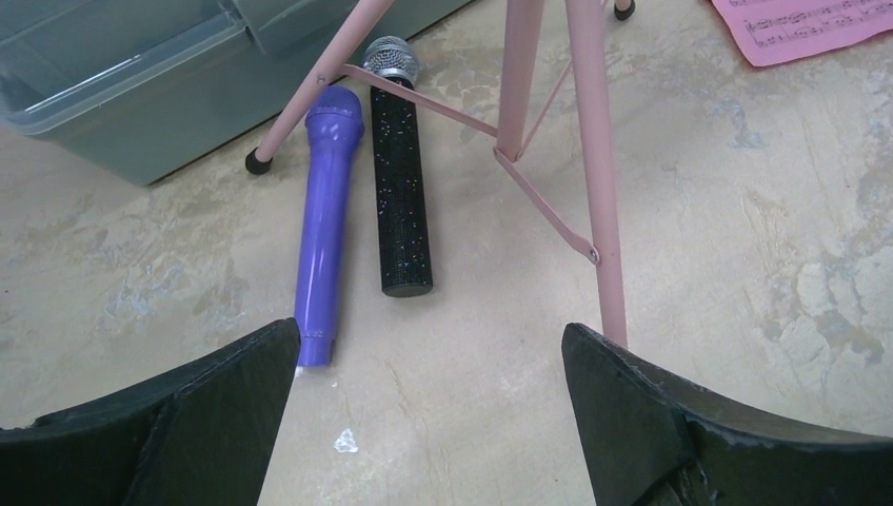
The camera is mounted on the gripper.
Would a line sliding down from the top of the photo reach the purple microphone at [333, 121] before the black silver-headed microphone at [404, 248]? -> Yes.
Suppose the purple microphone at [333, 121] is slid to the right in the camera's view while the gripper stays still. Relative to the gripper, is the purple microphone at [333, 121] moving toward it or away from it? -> Toward it.
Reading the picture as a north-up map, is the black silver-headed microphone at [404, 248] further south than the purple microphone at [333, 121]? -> Yes.
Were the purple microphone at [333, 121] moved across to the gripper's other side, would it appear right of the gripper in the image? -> Yes.
